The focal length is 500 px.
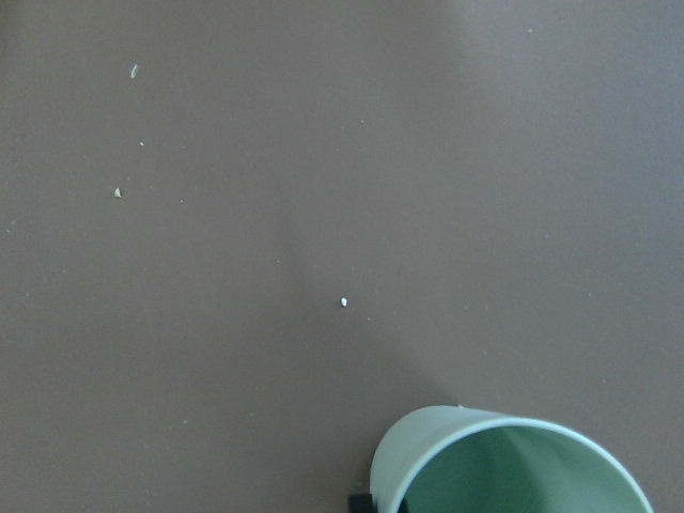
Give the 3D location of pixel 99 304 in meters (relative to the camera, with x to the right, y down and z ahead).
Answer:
(-0.106, 0.020, 0.218)

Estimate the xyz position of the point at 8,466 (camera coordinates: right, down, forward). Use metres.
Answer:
(-0.140, 0.086, 0.206)

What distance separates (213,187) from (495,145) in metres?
0.132

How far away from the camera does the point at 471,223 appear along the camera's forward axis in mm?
226

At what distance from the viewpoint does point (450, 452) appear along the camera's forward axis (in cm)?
21.0

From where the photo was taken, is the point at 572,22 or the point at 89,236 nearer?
the point at 89,236

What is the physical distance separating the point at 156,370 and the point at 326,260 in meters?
0.087

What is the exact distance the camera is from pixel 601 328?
0.717 feet

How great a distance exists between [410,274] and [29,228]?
0.173m

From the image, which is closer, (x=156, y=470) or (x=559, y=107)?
(x=156, y=470)

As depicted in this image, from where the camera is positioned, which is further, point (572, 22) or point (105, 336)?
point (572, 22)

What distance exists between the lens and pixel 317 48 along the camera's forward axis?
0.786ft

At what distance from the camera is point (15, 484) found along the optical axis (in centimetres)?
20.5

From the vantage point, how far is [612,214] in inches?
8.95

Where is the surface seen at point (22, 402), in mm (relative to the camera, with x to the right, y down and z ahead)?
(-136, 61, 210)

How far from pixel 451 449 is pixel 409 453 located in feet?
0.126

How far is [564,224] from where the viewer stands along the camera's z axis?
0.742 feet

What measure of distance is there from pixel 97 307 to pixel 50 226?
4.4 cm

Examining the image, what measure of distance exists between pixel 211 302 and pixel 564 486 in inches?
6.38

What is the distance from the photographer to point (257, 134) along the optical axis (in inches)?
9.14

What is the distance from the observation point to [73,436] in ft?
0.684
